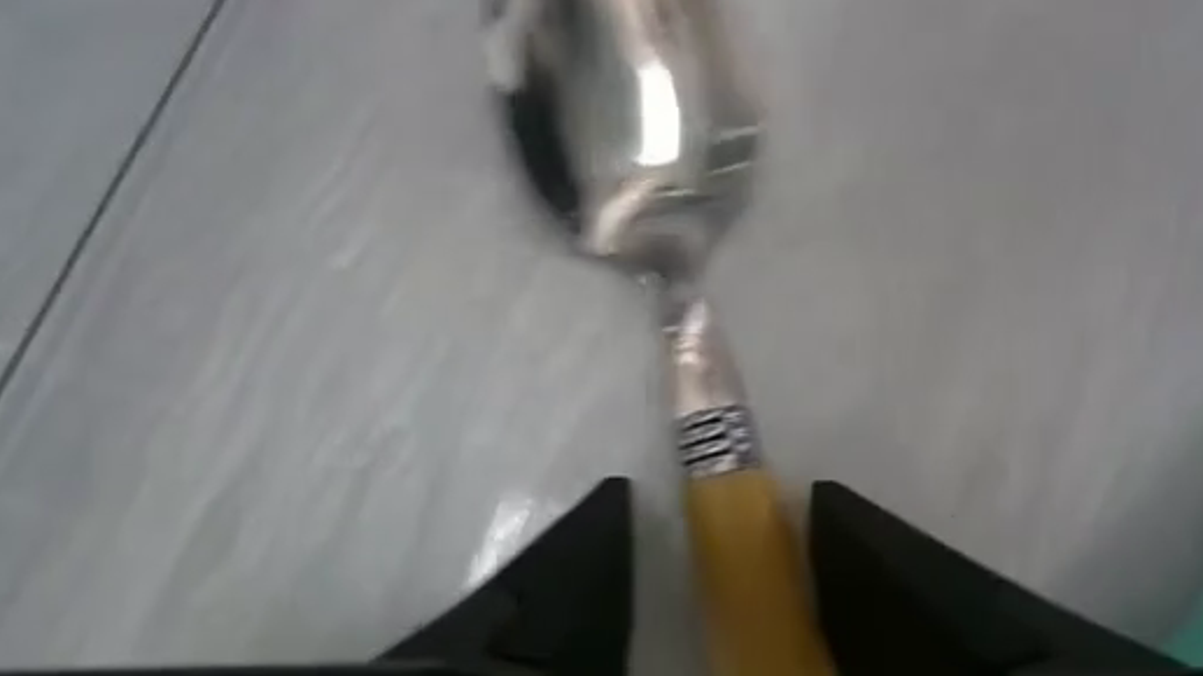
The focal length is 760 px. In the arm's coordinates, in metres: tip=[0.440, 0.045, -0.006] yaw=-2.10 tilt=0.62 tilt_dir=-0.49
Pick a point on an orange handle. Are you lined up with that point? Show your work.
Orange handle: at (744, 569)
Where the gripper would land, going straight down: (722, 517)
Gap right in the picture ≈ 0.002 m
Gap up in the picture ≈ -0.007 m
Picture right, in the arm's axes = (cos(yaw), sin(yaw)) = (cos(-2.10), sin(-2.10)) = (-0.505, -0.863)
Picture up, in the arm's axes = (-sin(yaw), cos(yaw)) = (0.863, -0.505)
Move = gap right × picture right + gap up × picture up = 0.002 × (-0.505, -0.863) + (-0.007) × (0.863, -0.505) = (-0.007, 0.002) m
Target = tip + move = (0.440, 0.045) + (-0.007, 0.002) = (0.433, 0.047) m
Distance to move = √((-0.007)² + 0.002²) = 0.007 m
Lined up (within 0.02 m)? 0.007 < 0.02, so yes
